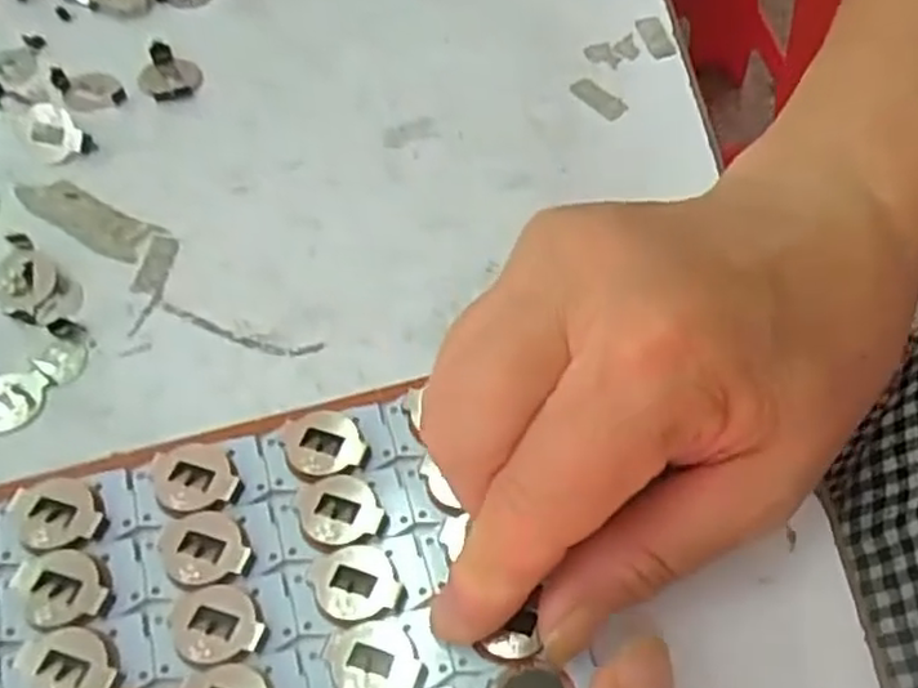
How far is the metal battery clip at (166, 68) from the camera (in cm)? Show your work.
Edges: (148, 49), (201, 85)
Actual size ~ 2.0 cm
Size in pixels = sqrt((201 - 148)**2 + (85 - 49)**2) = 64 px
Focal length ~ 830 px
Distance = focal length * actual size / size in pixels = 830 * 2.0 / 64 = 25.9 cm
